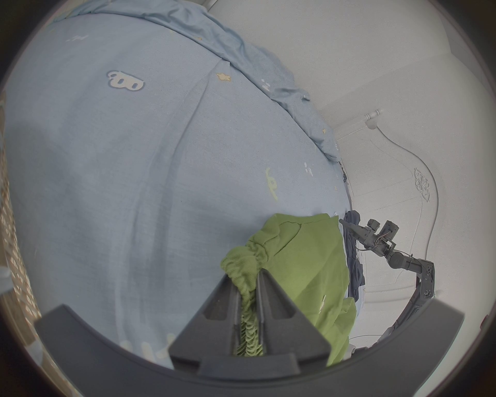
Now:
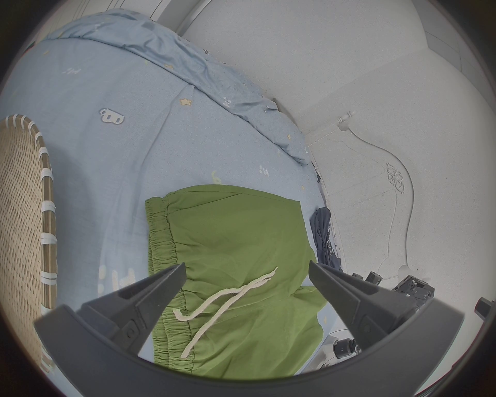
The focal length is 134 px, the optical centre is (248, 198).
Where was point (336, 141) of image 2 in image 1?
[363, 139]
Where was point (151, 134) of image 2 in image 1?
[185, 109]
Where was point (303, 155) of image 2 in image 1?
[335, 152]
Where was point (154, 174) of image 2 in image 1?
[193, 171]
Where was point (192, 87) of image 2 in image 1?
[227, 63]
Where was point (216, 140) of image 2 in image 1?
[264, 128]
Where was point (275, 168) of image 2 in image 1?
[315, 166]
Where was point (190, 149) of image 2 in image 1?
[238, 136]
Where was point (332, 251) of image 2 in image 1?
[356, 257]
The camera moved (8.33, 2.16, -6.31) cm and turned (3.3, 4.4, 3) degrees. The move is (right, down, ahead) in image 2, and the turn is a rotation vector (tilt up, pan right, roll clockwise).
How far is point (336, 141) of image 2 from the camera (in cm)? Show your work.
Same point in image 1: (363, 139)
Lens distortion: too large to triangulate
Estimated depth ≈ 97.9 cm
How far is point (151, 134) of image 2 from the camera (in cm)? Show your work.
Same point in image 1: (185, 109)
Lens distortion: too large to triangulate
Estimated depth ≈ 19.4 cm
